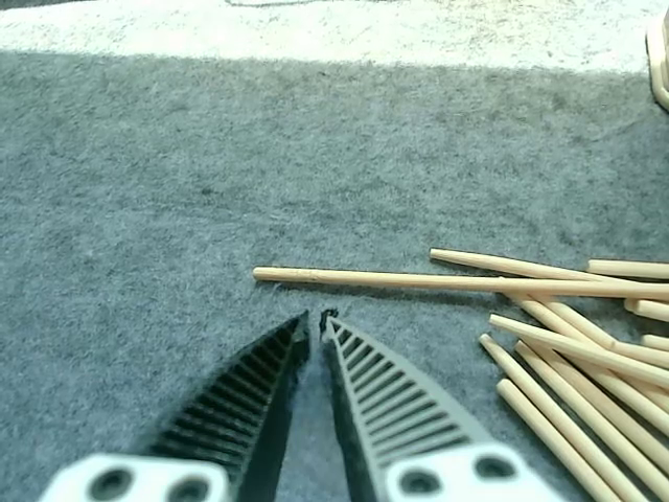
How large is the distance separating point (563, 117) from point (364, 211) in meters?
0.104

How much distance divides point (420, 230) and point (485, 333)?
2.01 inches

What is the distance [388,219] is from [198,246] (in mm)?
88

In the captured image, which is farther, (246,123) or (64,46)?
(64,46)

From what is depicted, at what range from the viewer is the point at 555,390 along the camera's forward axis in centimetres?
16.2

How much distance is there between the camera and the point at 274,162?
9.24 inches

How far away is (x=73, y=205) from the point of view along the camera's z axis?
242mm

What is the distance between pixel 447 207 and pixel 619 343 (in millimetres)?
83

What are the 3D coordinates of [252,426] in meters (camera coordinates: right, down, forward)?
(-0.016, 0.034, 0.091)

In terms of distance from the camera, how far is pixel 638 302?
0.168 metres

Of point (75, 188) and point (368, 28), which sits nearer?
point (75, 188)

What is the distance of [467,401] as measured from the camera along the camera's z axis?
0.168 metres

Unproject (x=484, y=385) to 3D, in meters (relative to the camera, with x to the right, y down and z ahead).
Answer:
(0.054, 0.048, 0.169)

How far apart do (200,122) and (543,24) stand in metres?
0.191

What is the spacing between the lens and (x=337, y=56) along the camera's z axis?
266mm

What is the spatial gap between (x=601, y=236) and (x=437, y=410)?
5.37 inches

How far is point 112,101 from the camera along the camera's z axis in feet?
0.909

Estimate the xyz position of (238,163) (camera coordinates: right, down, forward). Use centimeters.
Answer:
(-4.8, -4.4, 23.8)

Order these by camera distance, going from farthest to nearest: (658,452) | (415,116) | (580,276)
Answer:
1. (415,116)
2. (580,276)
3. (658,452)

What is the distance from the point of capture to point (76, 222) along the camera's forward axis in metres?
0.236

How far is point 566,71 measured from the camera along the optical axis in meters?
0.234

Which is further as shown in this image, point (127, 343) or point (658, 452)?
point (127, 343)

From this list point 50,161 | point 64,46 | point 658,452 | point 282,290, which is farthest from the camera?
point 64,46
